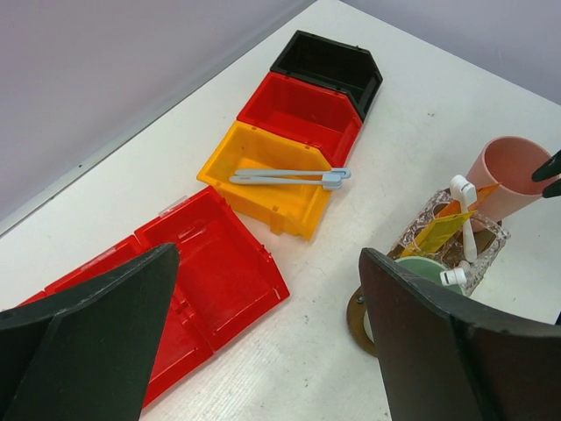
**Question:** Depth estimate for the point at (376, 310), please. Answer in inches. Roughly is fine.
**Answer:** 5

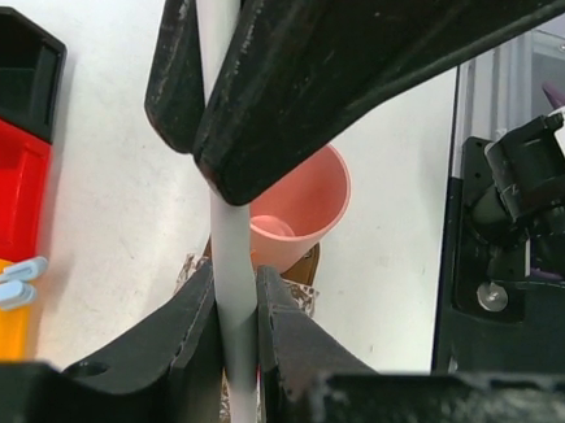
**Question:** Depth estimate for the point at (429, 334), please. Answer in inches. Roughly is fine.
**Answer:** 19

